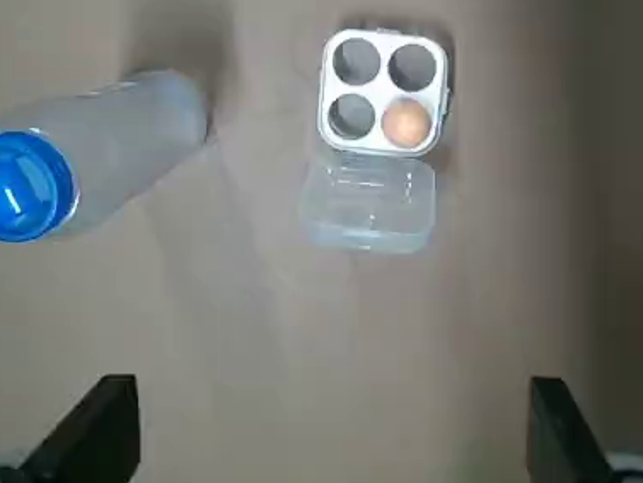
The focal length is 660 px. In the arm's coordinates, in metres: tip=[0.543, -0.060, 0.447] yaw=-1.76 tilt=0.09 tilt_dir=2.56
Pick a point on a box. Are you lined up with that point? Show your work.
Box: pixel (384, 45)
Spot straight below the gripper: (389, 129)
Error right in the picture ≈ -0.005 m
Error up in the picture ≈ 0.068 m
Picture right, in the arm's axes = (cos(yaw), sin(yaw)) = (cos(-1.76), sin(-1.76)) = (-0.188, -0.982)
Picture up, in the arm's axes = (-sin(yaw), cos(yaw)) = (0.982, -0.188)
Move = error right * picture right + error up * picture up = -0.005 * (-0.188, -0.982) + 0.068 * (0.982, -0.188) = (0.068, -0.008) m
Target = tip + move = (0.543, -0.060) + (0.068, -0.008) = (0.611, -0.068) m
Length of the move = sqrt(0.068^2 + (-0.008)^2) = 0.068 m
Lined up (within 0.02 m)? 0.068 >= 0.02, so no
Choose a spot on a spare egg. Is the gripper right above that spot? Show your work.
Spare egg: pixel (408, 120)
Spot straight below the gripper: (389, 129)
Error right in the picture ≈ 0.016 m
Error up in the picture ≈ 0.008 m
Picture right, in the arm's axes = (cos(yaw), sin(yaw)) = (cos(-1.76), sin(-1.76)) = (-0.188, -0.982)
Picture up, in the arm's axes = (-sin(yaw), cos(yaw)) = (0.982, -0.188)
Move = error right * picture right + error up * picture up = 0.016 * (-0.188, -0.982) + 0.008 * (0.982, -0.188) = (0.005, -0.017) m
Target = tip + move = (0.543, -0.060) + (0.005, -0.017) = (0.548, -0.077) m
Length of the move = sqrt(0.005^2 + (-0.017)^2) = 0.018 m
Lined up (within 0.02 m)? 0.018 < 0.02, so yes
